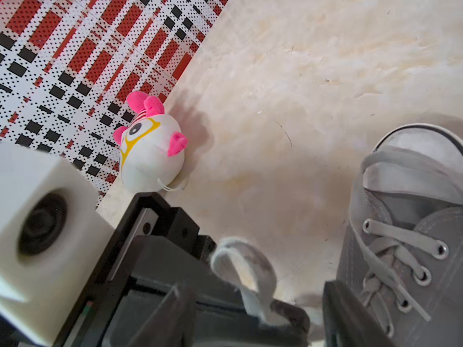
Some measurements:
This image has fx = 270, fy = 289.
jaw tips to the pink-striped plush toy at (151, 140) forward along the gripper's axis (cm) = 28.5
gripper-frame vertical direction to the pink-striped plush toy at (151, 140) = down
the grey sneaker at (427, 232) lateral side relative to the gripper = right
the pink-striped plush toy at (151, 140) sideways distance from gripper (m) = left 0.153
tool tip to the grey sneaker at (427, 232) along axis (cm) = 5.3
